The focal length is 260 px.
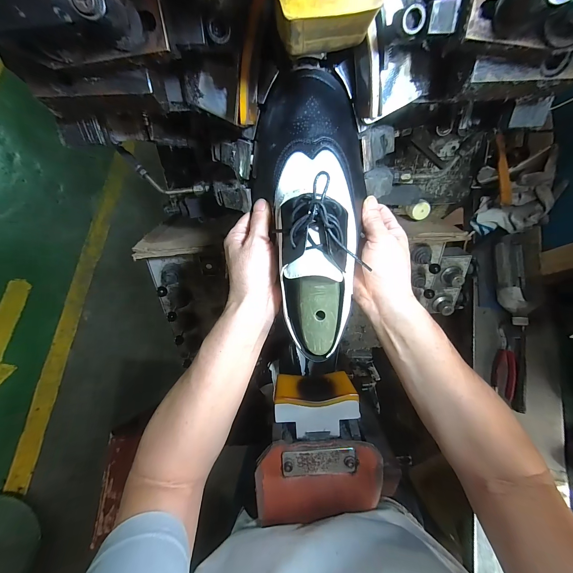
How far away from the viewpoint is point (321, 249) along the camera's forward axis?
222 millimetres

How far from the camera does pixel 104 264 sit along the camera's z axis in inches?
62.07

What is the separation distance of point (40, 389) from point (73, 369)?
167 mm

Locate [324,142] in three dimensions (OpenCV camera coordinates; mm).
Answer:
(37, -142, 250)

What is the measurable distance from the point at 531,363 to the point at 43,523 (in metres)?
2.344

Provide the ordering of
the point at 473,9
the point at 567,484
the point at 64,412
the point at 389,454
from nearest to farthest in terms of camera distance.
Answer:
1. the point at 473,9
2. the point at 389,454
3. the point at 567,484
4. the point at 64,412

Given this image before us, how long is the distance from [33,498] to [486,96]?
7.662ft

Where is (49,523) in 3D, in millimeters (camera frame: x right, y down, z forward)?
(-1283, 1286, 1459)

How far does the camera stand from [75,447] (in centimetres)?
152.1

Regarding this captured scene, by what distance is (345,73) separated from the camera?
10.00 inches

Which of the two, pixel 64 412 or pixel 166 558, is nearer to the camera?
pixel 166 558

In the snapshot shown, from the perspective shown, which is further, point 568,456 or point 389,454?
point 568,456

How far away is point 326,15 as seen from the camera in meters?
0.142

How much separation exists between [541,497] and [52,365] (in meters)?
2.006

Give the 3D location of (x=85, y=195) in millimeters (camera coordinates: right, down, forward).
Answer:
(-1312, -600, 1711)

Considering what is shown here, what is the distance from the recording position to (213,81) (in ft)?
0.817

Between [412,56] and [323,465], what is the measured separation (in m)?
0.438

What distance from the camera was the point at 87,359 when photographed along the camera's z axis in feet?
5.067

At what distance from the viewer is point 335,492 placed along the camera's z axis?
307 millimetres

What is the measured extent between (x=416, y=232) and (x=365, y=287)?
0.310 meters

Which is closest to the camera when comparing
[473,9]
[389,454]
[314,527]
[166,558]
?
[473,9]

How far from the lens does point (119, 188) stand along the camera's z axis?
1.550m
